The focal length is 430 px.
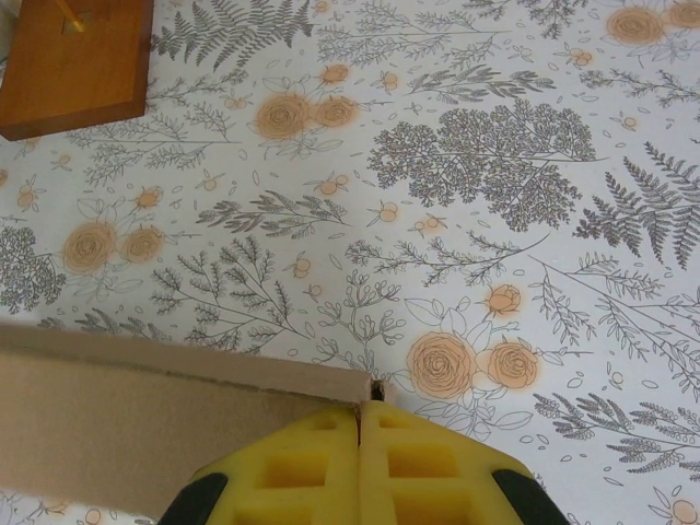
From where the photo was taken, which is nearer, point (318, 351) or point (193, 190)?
point (318, 351)

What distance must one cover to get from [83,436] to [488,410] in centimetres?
19.6

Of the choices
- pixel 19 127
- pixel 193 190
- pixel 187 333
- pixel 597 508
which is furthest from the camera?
pixel 19 127

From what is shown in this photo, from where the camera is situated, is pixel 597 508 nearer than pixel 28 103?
Yes

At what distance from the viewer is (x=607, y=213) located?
10.79 inches

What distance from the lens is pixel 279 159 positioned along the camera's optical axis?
1.045 ft

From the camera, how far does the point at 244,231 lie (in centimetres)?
29.9

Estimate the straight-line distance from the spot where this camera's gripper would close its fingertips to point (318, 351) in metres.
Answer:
0.171

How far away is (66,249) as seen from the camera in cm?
31.0

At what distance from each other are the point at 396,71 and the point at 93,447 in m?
0.317

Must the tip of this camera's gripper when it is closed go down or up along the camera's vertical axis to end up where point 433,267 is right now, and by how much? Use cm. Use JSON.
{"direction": "up", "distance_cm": 3.2}

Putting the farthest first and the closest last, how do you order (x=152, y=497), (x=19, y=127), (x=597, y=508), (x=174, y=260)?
(x=19, y=127) → (x=174, y=260) → (x=597, y=508) → (x=152, y=497)

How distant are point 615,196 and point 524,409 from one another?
0.153 m

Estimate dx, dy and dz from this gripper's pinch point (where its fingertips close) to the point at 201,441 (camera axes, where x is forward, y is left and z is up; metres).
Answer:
(0.018, 0.041, -0.012)

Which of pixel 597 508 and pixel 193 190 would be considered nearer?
pixel 597 508

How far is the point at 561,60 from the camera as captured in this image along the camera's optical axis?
324mm

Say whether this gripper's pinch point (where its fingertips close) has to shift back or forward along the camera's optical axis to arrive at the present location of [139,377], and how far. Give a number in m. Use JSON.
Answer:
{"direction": "forward", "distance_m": 0.020}

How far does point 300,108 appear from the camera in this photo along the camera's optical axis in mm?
335

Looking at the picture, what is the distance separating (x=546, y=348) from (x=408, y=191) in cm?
13.3

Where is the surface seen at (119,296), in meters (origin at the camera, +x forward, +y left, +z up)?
(0.291, 0.160, -0.024)

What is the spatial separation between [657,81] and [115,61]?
42.4 cm

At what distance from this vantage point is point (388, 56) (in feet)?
1.131

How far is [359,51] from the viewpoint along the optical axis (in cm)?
35.0

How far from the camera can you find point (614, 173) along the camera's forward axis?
28.4 cm

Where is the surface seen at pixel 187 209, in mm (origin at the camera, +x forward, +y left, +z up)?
(311, 121, 39)

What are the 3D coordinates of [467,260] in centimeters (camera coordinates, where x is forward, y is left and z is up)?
(27.3, -7.3, 0.1)

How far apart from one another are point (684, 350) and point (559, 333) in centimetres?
6.7
